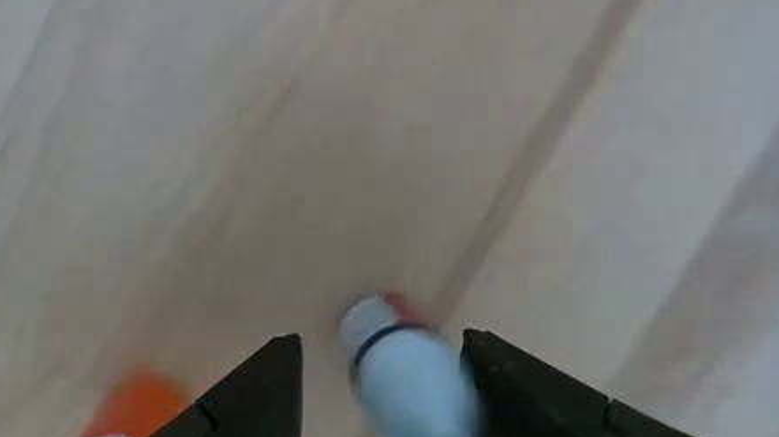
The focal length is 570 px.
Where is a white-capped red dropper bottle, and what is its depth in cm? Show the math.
Pixel: (399, 386)
Endpoints: (363, 406), (461, 357)
Size in the image = √((461 − 363)² + (406 − 357)²) = 110 px
Actual size ≈ 1.9 cm
Distance = focal length × actual size ÷ size in the image = 570 × 1.9 ÷ 110 = 9.8 cm
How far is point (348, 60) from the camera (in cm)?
11.5
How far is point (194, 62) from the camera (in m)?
0.112
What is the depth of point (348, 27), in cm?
11.4
